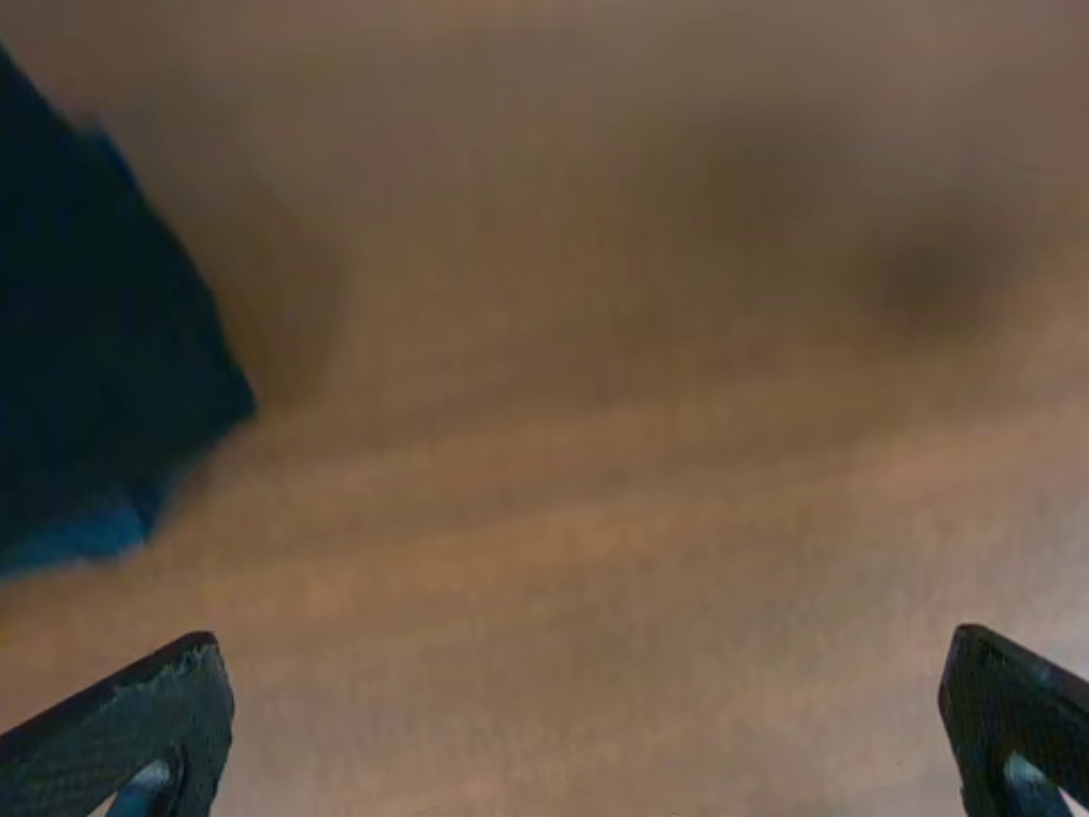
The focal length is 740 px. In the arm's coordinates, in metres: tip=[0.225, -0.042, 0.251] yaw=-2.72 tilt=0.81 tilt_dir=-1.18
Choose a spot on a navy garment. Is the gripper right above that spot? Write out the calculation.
Navy garment: at (57, 384)
Going straight down, the gripper lands at: (575, 678)
Error right in the image ≈ -0.220 m
Error up in the image ≈ 0.114 m
Image right, in the arm's axes = (cos(yaw), sin(yaw)) = (cos(-2.72), sin(-2.72)) = (-0.912, -0.409)
Image up, in the arm's axes = (-sin(yaw), cos(yaw)) = (0.409, -0.912)
Move = error right × image right + error up × image up = -0.220 × (-0.912, -0.409) + 0.114 × (0.409, -0.912) = (0.247, -0.014) m
New position = tip + move = (0.225, -0.042) + (0.247, -0.014) = (0.472, -0.056) m
Length of the move = √(0.247² + (-0.014)²) = 0.247 m
Lined up (within 0.02 m)? 0.247 ≥ 0.02, so no
